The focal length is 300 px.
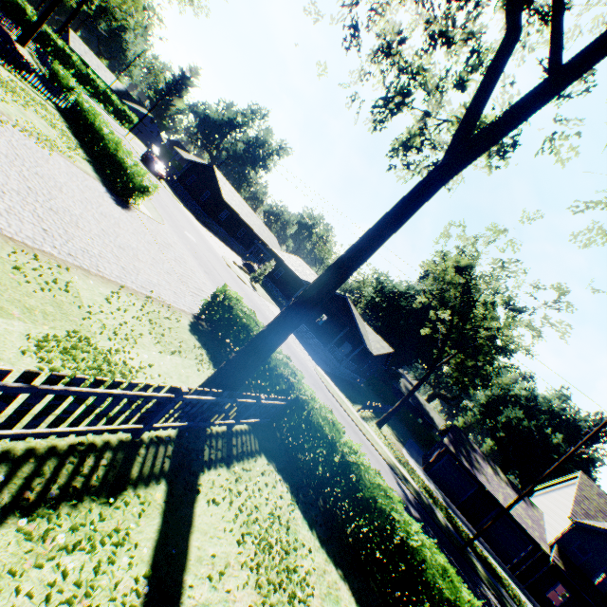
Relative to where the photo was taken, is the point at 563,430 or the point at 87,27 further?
the point at 87,27

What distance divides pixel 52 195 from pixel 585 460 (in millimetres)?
79268

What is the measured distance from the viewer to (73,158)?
15.9 metres

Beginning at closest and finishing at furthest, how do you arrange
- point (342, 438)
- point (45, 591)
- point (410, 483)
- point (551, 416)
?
point (45, 591), point (342, 438), point (410, 483), point (551, 416)

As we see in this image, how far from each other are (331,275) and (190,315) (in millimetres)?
7428

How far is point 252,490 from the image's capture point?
703 cm

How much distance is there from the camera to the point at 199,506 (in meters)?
5.53

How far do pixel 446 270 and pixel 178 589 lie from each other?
28.2 m

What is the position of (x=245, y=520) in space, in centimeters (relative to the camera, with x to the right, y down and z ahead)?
(-117, 435, 609)

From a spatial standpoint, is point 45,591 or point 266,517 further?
point 266,517

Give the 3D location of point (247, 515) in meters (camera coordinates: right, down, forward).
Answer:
(-1.17, 4.41, 6.31)

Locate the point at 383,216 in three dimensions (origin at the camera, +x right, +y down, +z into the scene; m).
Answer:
(1.85, -2.01, 7.02)

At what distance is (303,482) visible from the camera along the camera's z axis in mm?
9188

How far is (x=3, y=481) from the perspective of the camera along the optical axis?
11.7 feet

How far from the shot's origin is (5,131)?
11.5m

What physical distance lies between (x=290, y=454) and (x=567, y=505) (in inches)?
1345

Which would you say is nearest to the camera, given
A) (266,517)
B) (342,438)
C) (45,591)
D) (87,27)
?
(45,591)

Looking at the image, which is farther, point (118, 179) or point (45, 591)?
point (118, 179)

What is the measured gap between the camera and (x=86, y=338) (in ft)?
21.3

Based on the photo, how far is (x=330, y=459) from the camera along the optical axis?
9.09 metres

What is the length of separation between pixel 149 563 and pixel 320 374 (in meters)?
21.1

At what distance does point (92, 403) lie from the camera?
14.2ft

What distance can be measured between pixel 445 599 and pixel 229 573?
574cm
